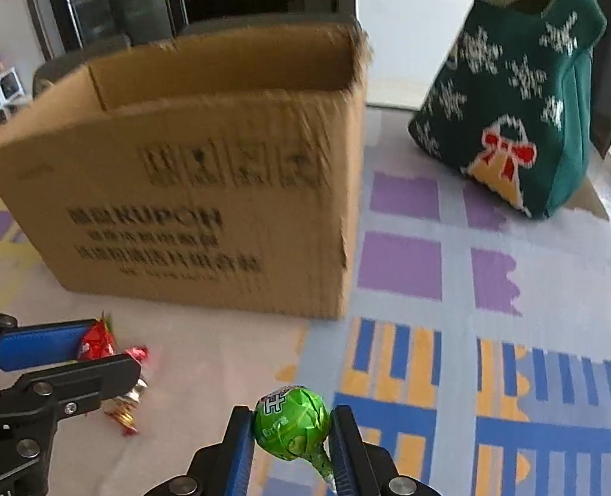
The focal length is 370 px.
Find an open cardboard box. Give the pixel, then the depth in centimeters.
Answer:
[201,186], 16.2 centimeters

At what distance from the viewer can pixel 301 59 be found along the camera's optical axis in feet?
0.80

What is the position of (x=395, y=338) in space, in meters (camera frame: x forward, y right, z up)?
(0.223, 0.057, -0.056)

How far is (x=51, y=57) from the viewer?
4.610 ft

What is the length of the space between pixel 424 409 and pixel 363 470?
132mm

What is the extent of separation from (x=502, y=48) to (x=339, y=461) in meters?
0.31

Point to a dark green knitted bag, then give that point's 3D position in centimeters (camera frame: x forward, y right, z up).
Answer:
(513, 108), at (25.6, 17.0, 12.3)

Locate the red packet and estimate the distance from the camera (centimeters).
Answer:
(97, 340), 13.2 centimeters

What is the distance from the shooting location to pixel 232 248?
19.1cm

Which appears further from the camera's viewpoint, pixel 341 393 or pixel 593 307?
pixel 593 307

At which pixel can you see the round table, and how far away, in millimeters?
[554,277], 253 millimeters

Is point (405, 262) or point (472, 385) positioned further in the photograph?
point (405, 262)

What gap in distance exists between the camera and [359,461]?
77 mm

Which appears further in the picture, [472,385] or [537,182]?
[537,182]

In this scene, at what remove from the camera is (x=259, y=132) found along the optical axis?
13.8cm

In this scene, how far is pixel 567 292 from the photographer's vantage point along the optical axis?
0.24m

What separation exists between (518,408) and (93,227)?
280 mm

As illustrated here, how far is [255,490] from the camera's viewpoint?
158 millimetres

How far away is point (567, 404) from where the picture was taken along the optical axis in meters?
0.18

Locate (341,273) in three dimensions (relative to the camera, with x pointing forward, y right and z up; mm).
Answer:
(193, 19, -13)

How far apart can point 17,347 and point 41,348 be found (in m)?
0.01

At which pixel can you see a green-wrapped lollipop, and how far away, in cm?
(290,424), 9.7 cm
